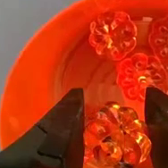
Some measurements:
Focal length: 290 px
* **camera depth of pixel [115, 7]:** 0.12 m.
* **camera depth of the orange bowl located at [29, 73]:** 0.12 m.
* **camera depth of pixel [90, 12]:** 0.11 m.
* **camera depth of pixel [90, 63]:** 0.15 m.
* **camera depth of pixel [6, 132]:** 0.11 m.
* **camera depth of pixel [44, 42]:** 0.11 m.
